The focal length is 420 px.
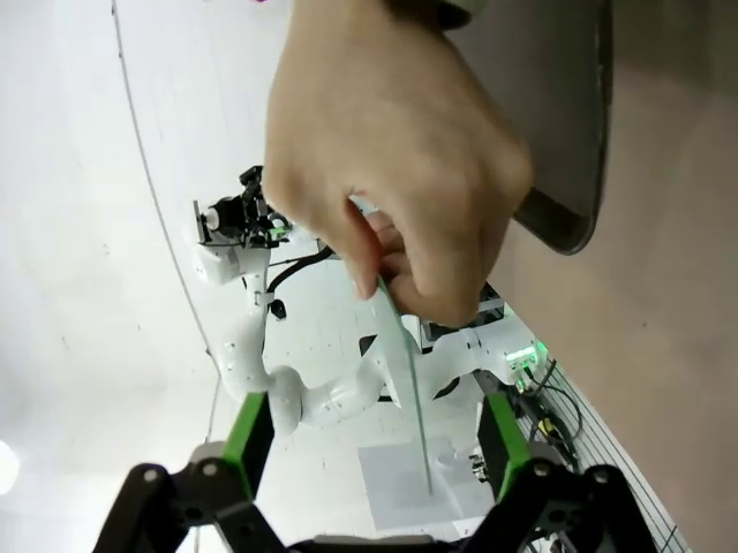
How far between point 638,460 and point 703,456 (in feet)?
0.44

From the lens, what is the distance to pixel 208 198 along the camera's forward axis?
2.90 metres

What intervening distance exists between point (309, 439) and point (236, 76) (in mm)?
2757

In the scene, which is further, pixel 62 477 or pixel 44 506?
pixel 62 477

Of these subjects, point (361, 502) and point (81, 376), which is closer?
point (361, 502)

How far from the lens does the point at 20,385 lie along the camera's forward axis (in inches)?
133.23

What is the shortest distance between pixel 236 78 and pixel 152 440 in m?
3.03

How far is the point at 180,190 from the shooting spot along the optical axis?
2.82m

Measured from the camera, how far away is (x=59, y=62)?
2094 millimetres

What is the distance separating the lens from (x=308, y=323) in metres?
3.61

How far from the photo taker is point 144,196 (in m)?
2.79

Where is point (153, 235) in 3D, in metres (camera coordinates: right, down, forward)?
(-1.704, -0.411, 2.961)

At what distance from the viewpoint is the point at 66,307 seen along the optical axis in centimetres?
308.1

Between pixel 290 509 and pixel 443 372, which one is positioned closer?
pixel 443 372

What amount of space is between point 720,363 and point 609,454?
20.41 inches

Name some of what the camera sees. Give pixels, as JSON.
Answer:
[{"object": "PCB", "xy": [409, 393]}]

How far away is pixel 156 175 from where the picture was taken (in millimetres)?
2726

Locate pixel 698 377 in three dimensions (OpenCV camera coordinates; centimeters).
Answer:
(34.5, 9.4, 32.7)
